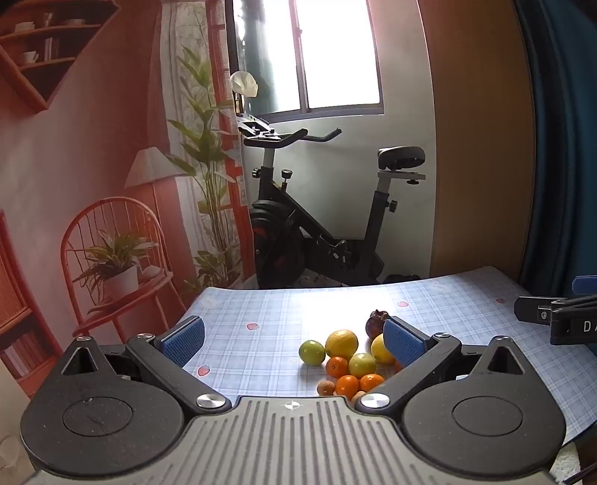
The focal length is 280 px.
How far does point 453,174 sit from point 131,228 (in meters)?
1.038

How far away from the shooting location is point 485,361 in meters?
0.068

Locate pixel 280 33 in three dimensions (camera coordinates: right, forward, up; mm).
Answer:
(-95, 1427, 1442)

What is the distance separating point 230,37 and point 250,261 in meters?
1.593

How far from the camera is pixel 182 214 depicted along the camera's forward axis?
1.032 m

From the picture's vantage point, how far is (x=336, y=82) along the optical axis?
1.441 metres

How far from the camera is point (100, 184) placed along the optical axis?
2.299ft

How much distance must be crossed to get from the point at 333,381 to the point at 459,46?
0.920m

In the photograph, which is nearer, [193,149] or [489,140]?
[489,140]

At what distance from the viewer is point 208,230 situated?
1.167m

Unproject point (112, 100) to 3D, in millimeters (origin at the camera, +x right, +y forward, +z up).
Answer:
(-603, 670, 498)

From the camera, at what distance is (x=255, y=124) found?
1336mm

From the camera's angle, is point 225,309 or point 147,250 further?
point 147,250

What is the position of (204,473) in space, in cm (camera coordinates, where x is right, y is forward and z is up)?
(-1.7, 3.8, -4.2)

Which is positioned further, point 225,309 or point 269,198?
point 269,198

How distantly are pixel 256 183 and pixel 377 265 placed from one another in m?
0.796

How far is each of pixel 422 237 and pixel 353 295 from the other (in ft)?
3.032

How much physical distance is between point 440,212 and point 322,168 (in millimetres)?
901

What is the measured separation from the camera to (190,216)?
3.508ft

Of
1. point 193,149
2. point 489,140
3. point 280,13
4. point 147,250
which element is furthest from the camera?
point 280,13

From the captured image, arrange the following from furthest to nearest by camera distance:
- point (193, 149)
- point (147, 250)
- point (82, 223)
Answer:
1. point (193, 149)
2. point (147, 250)
3. point (82, 223)

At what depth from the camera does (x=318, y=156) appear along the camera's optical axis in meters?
1.512

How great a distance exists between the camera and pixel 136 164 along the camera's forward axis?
812 mm
